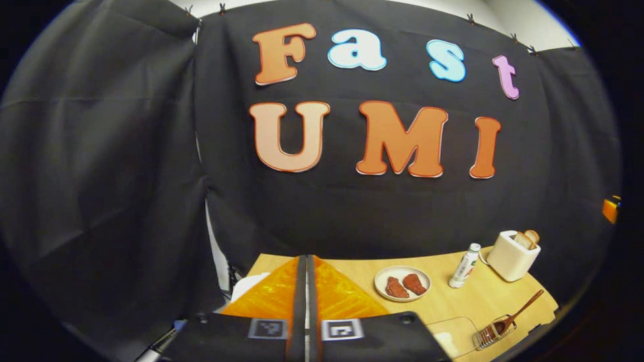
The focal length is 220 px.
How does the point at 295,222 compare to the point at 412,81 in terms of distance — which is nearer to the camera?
the point at 412,81

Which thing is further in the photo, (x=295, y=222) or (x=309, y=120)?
(x=295, y=222)

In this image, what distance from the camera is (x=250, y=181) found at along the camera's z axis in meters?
0.891

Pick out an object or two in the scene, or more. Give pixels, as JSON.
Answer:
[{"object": "table", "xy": [464, 306]}]

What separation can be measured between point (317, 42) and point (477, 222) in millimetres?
1114

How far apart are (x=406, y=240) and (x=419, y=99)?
2.137 feet

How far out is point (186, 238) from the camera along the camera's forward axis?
76.6cm

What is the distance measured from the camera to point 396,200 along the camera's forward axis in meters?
0.794

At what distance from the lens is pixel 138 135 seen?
484 millimetres

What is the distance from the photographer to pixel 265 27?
2.064 ft

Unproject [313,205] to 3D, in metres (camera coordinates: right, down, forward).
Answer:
(-0.034, 0.112, 0.842)

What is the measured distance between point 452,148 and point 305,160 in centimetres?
58.3

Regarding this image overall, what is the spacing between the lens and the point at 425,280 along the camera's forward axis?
0.599 metres

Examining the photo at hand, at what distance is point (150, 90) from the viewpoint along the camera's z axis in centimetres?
49.9

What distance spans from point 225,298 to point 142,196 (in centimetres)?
98.9

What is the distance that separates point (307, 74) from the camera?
2.271 feet

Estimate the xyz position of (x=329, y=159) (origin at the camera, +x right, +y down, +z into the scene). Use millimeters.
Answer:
(30, -91, 779)

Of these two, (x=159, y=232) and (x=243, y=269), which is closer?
(x=159, y=232)
